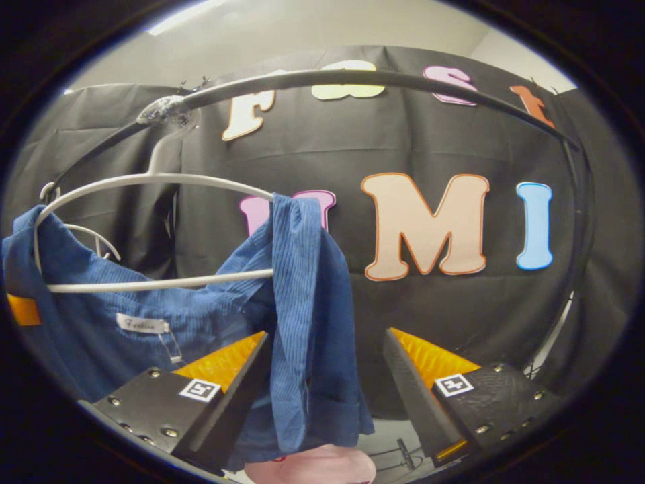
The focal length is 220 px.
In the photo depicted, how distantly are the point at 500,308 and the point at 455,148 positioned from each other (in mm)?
556

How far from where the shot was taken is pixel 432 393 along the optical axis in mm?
60

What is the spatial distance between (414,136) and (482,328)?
68.2 cm

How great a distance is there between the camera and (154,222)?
0.611 metres

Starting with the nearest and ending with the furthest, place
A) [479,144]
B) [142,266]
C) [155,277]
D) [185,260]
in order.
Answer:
[479,144]
[142,266]
[155,277]
[185,260]

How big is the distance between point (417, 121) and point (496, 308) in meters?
0.671

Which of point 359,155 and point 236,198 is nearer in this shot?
point 359,155

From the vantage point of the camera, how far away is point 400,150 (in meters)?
0.488

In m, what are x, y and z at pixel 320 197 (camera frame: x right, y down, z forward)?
(-0.004, -0.128, 0.541)

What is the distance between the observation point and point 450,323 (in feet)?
1.681

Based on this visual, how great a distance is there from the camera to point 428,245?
19.56 inches

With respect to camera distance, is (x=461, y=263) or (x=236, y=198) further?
(x=236, y=198)

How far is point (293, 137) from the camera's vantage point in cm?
55.9

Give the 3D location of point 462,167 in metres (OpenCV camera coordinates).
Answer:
(0.368, -0.225, 0.447)

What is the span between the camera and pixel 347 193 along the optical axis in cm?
53.4

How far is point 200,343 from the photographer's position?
0.150 metres

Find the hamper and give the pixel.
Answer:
(313, 470)

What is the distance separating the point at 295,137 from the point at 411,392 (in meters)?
0.658
